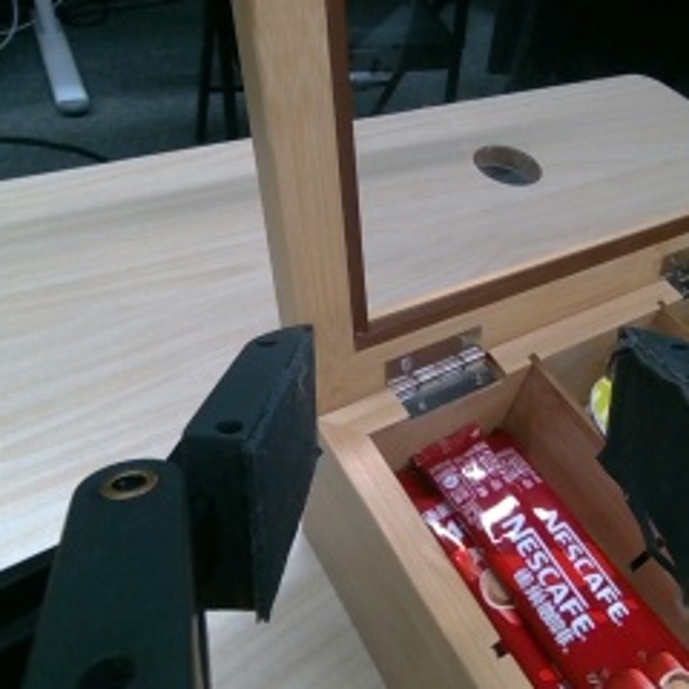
Setting something down next to the hinge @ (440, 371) but not between the lid and the hinge, which side of the hinge should it go, right or left? left
A curtain is lowered over the photo from its top edge. Which of the hinge or the lid gets covered first? the lid
Suppose wrapping paper unrolled sideways across the frame reached the lid first and the hinge second. Which edge, left or right, did it start at? right
